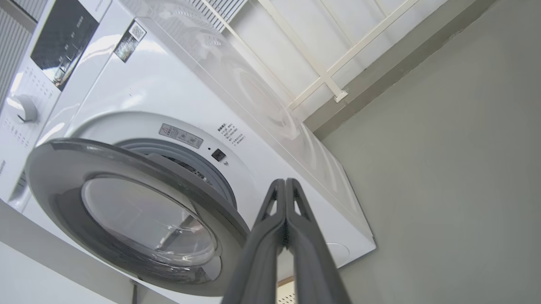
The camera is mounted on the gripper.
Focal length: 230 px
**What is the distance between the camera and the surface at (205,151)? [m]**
about 0.482 metres

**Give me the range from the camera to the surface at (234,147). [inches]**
about 17.8 inches

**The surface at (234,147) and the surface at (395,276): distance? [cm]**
about 47.5 centimetres

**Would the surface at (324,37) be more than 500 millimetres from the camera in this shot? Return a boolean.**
true

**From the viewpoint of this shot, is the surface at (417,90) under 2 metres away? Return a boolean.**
true

